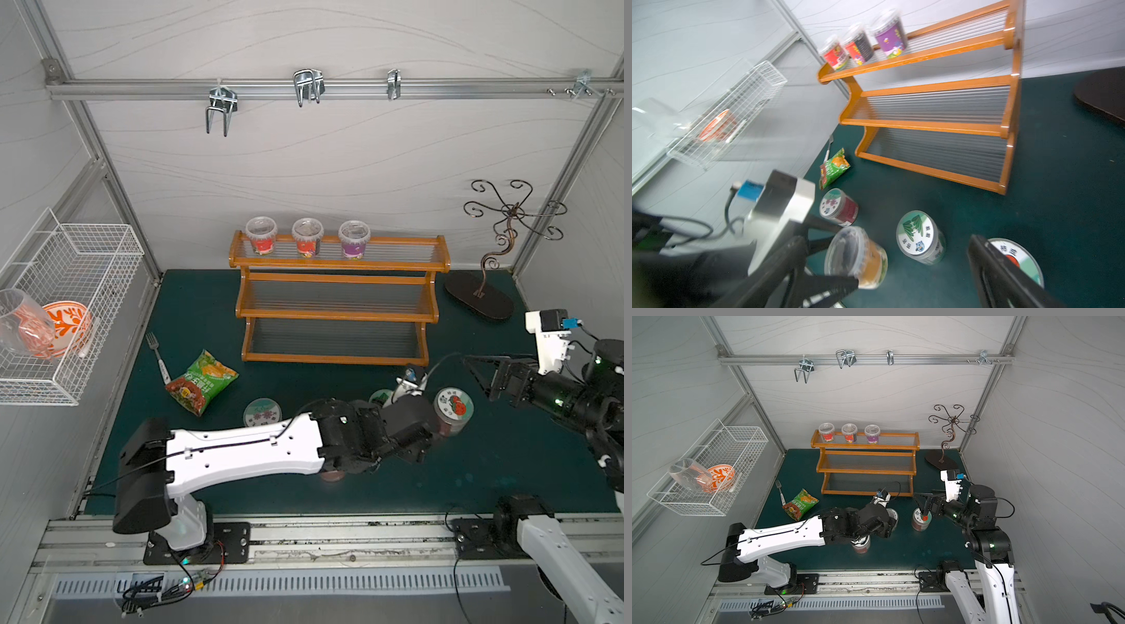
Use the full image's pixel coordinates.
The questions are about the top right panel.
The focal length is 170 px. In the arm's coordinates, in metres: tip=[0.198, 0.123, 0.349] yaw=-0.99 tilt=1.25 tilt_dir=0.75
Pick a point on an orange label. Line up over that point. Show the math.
Orange label: at (872, 263)
Where the gripper would land: (968, 299)
Offset right in the picture ≈ -0.085 m
Offset up in the picture ≈ 0.024 m
Picture right, in the arm's axes = (cos(yaw), sin(yaw)) = (cos(-0.99), sin(-0.99)) = (0.549, -0.836)
Picture up, in the arm's axes = (-sin(yaw), cos(yaw)) = (0.836, 0.549)
Move = offset right × picture right + offset up × picture up = -0.085 × (0.549, -0.836) + 0.024 × (0.836, 0.549) = (-0.027, 0.084) m
Goal = tip + move = (0.198, 0.123) + (-0.027, 0.084) = (0.171, 0.207) m
Length of the move = √((-0.027)² + 0.084²) = 0.088 m
Already lined up (within 0.02 m)? 0.088 ≥ 0.02, so no
